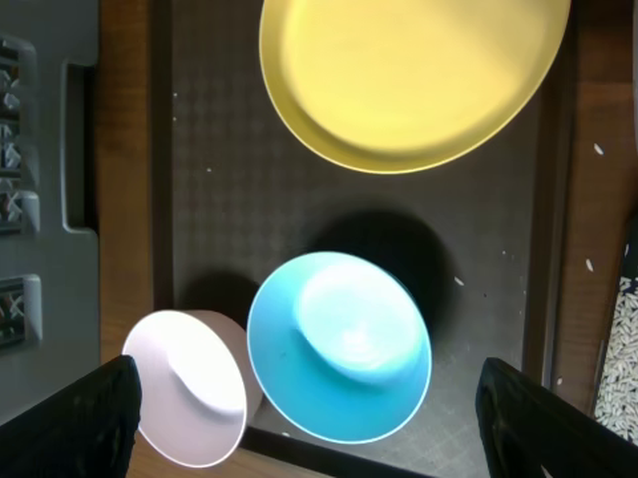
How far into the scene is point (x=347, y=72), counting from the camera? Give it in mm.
Approximately 292 mm.
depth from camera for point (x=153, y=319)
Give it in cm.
Close to 32.2 cm.
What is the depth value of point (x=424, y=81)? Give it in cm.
Point (x=424, y=81) sits about 27.4 cm away.
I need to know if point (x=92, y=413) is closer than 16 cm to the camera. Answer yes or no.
yes
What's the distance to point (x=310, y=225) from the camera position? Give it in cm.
Around 31.4 cm.
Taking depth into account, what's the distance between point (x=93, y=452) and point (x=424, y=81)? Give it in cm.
Somewhere around 26.2 cm.
